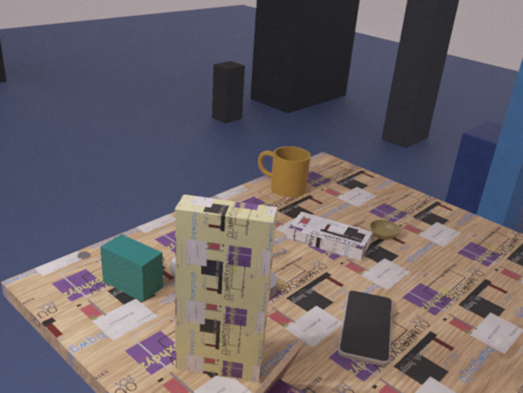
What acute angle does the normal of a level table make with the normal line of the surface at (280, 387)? About 0°
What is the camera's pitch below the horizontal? About 28°
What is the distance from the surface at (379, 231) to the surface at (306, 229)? About 149 mm
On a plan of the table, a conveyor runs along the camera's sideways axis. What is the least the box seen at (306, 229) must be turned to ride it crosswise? About 67°
